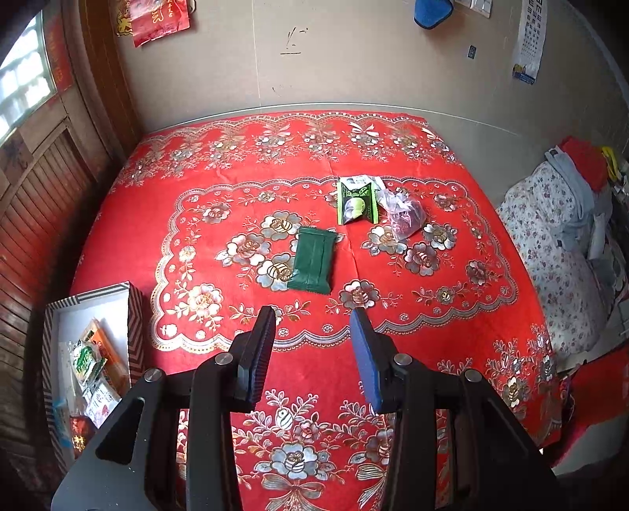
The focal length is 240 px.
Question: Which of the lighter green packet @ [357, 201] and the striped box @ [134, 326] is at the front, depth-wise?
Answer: striped box

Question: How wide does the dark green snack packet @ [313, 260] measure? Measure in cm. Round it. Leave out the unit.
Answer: 5

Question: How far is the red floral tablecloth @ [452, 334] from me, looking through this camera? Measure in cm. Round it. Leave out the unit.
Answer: 27

